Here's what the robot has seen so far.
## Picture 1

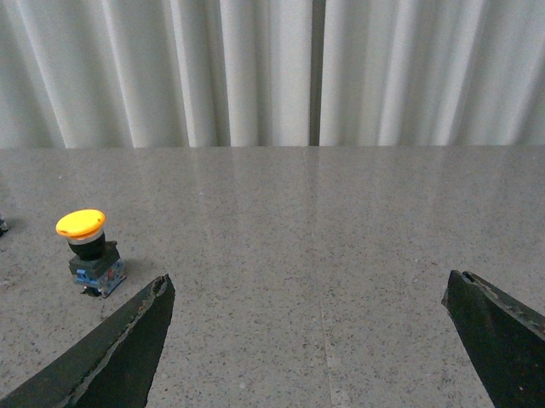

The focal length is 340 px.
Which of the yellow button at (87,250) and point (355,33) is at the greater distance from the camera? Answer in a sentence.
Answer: Point (355,33) is more distant.
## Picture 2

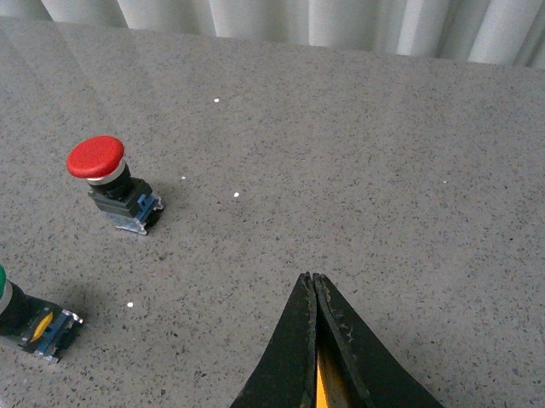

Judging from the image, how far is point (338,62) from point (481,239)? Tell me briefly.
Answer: About 0.265 m, straight-line.
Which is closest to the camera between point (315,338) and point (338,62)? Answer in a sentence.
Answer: Point (315,338) sits closer.
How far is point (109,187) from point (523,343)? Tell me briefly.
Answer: Somewhere around 0.281 m.
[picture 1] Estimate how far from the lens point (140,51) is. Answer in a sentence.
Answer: It's about 0.600 m away.
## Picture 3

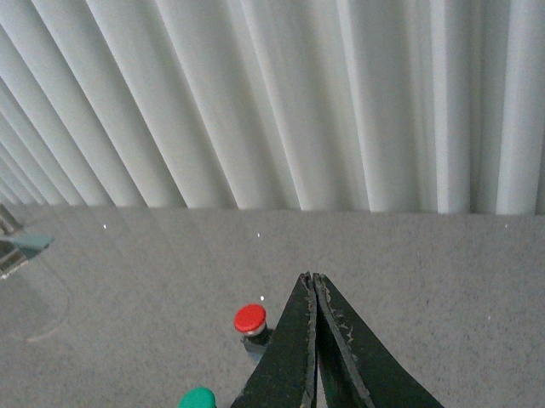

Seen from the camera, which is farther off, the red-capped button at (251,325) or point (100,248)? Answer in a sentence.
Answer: Point (100,248), it's more distant.
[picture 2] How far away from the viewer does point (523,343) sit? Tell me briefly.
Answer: Around 0.203 m.
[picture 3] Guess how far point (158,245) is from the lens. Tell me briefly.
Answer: Estimated at 0.718 m.
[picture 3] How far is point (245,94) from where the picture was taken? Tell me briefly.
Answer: Estimated at 0.604 m.
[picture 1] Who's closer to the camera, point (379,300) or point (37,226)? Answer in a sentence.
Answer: I'd say point (379,300).
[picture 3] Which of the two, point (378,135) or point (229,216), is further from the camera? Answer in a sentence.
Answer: Point (229,216), it's more distant.
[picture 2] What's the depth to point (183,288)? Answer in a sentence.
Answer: It's roughly 0.245 m from the lens.
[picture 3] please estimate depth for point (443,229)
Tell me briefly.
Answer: Somewhere near 0.517 m.
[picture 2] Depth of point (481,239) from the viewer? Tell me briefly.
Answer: 0.247 m, roughly.
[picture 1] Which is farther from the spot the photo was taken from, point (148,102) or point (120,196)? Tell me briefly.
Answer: Point (148,102).
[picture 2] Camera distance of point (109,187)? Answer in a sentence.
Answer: It's roughly 0.231 m from the lens.
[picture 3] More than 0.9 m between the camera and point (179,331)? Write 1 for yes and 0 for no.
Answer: 0
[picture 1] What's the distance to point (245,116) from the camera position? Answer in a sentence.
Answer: I'd estimate 0.659 m.
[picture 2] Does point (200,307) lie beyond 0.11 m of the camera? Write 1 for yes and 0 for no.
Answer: 1
